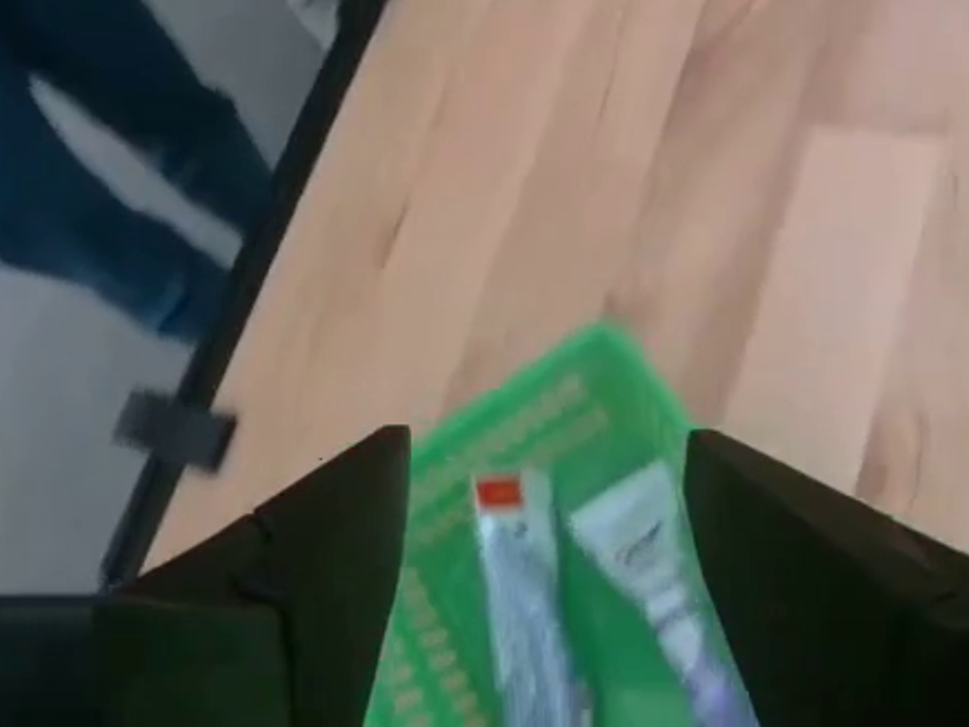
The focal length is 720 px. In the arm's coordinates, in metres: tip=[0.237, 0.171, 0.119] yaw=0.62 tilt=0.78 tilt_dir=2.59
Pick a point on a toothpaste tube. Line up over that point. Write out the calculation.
Toothpaste tube: pixel (536, 681)
Spot straight below the gripper: (670, 519)
Offset right in the image ≈ -0.040 m
Offset up in the image ≈ -0.044 m
Image right, in the arm's axes = (cos(yaw), sin(yaw)) = (cos(0.62), sin(0.62)) = (0.814, 0.581)
Image up, in the arm's axes = (-sin(yaw), cos(yaw)) = (-0.581, 0.814)
Move = offset right × image right + offset up × image up = -0.040 × (0.814, 0.581) + (-0.044) × (-0.581, 0.814) = (-0.007, -0.059) m
New position = tip + move = (0.237, 0.171) + (-0.007, -0.059) = (0.230, 0.112) m
Length of the move = √((-0.007)² + (-0.059)²) = 0.059 m
Lined up already (within 0.02 m)? 0.059 ≥ 0.02, so no
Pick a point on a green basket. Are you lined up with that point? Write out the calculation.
Green basket: pixel (581, 419)
Spot straight below the gripper: (670, 519)
Offset right in the image ≈ -0.024 m
Offset up in the image ≈ 0.030 m
Image right, in the arm's axes = (cos(yaw), sin(yaw)) = (cos(0.62), sin(0.62)) = (0.814, 0.581)
Image up, in the arm's axes = (-sin(yaw), cos(yaw)) = (-0.581, 0.814)
Move = offset right × image right + offset up × image up = -0.024 × (0.814, 0.581) + 0.030 × (-0.581, 0.814) = (-0.037, 0.010) m
New position = tip + move = (0.237, 0.171) + (-0.037, 0.010) = (0.200, 0.181) m
Length of the move = √((-0.037)² + 0.010²) = 0.038 m
Lined up (within 0.02 m)? 0.038 ≥ 0.02, so no
